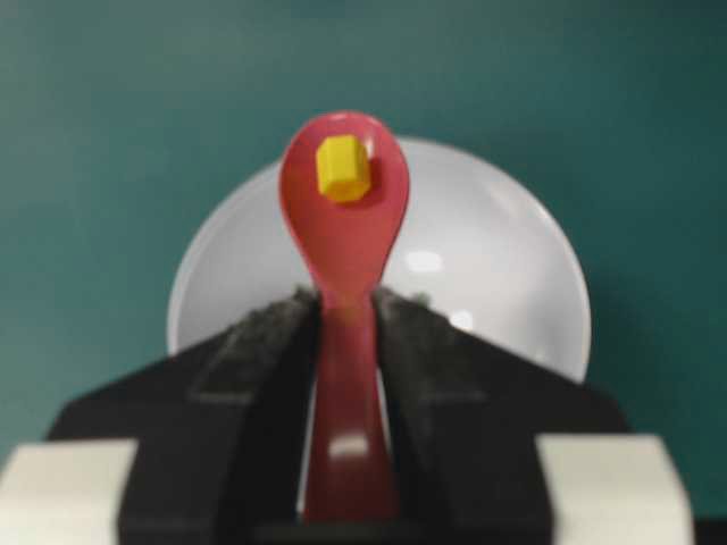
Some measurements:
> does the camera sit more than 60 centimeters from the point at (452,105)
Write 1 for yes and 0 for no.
0
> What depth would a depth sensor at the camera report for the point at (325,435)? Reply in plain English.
I'd say 14.5 centimeters.
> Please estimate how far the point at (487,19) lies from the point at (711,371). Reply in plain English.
About 23.1 centimeters.
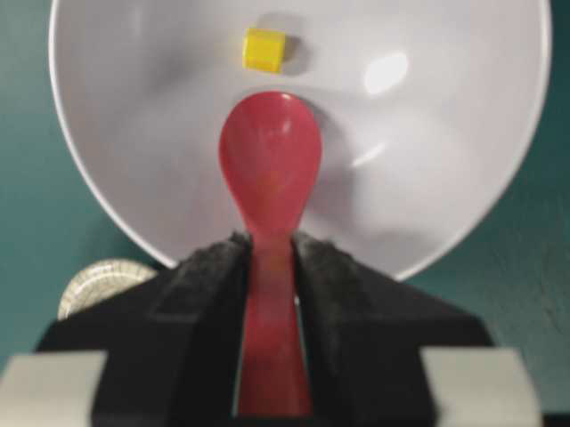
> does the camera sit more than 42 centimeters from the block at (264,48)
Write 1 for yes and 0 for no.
0
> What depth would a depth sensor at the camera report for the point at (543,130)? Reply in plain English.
I'd say 22.9 centimeters.
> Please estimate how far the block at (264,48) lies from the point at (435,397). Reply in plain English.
About 17.9 centimeters.
